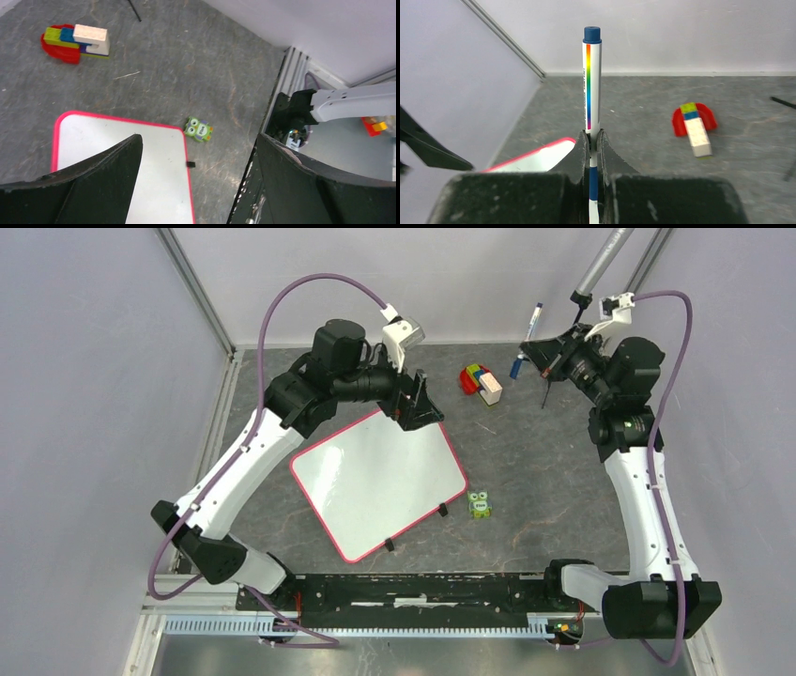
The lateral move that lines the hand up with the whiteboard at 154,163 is 3.4 inches to the left.
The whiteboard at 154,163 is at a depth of 15.1 inches.
